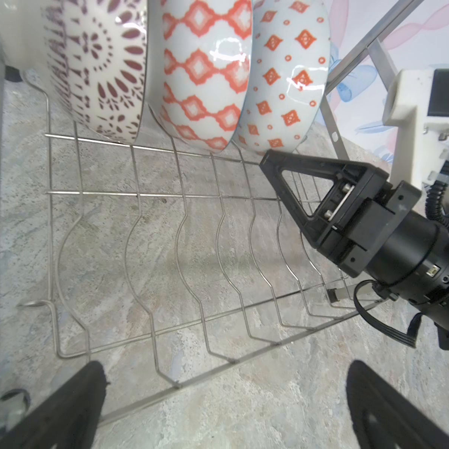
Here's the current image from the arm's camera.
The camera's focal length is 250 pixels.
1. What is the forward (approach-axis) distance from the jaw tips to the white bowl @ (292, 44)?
131 mm.
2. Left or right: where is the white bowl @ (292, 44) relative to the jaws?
Right.
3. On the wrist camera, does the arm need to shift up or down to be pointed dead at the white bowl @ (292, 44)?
Up.
